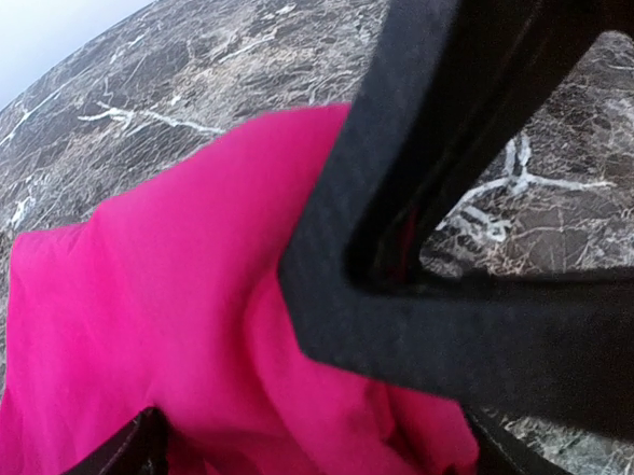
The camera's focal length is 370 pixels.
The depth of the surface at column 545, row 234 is 129 mm.
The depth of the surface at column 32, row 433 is 126 mm.
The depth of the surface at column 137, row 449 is 72 mm.
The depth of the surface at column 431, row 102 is 30 mm.
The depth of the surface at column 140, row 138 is 215 mm.
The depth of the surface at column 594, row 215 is 125 mm.
